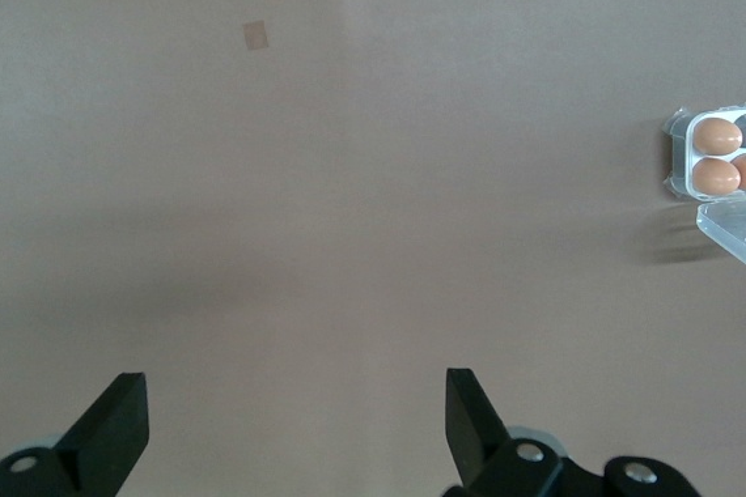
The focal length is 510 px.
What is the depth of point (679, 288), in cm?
62.1
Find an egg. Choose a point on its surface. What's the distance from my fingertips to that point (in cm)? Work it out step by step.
Where the fingertips would meet: pixel (299, 380), depth ≈ 16.4 cm
Egg: pixel (717, 136), depth ≈ 54.6 cm
Forward = object depth − fingertip depth = 54.6 − 16.4 = 38.2 cm
Right of the fingertips ≈ 43.0 cm
Down from the fingertips ≈ -11.9 cm
Total distance = √(forward² + right² + down²) = √(38.2² + 43.0² + (-11.9)²) = 58.7 cm
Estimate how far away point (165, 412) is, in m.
0.627
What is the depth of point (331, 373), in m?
0.625
